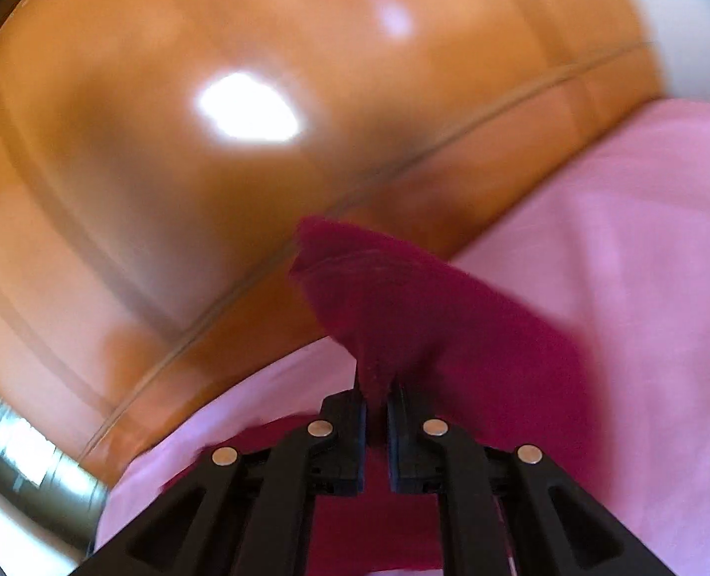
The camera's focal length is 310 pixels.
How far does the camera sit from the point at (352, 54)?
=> 31.2 centimetres
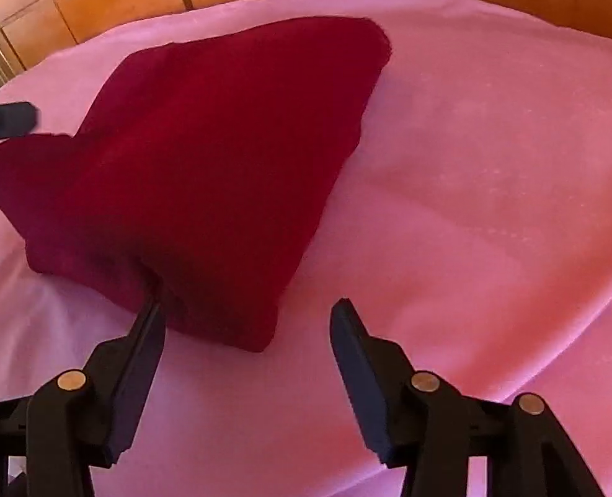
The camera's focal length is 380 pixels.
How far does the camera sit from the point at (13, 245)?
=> 25.3 centimetres
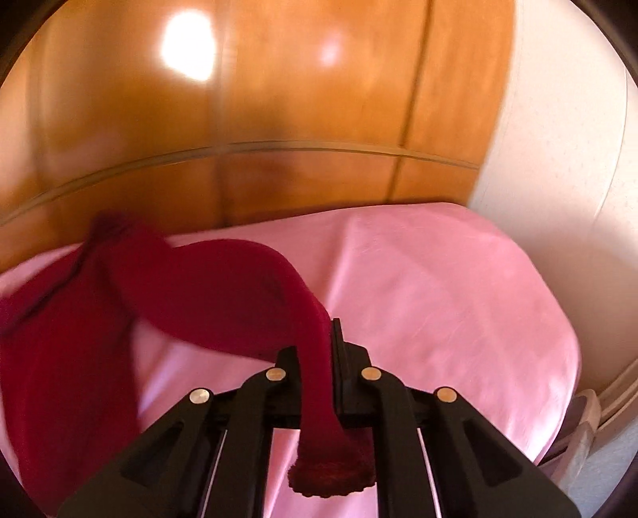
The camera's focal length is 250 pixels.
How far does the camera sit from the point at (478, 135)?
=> 57.3 centimetres
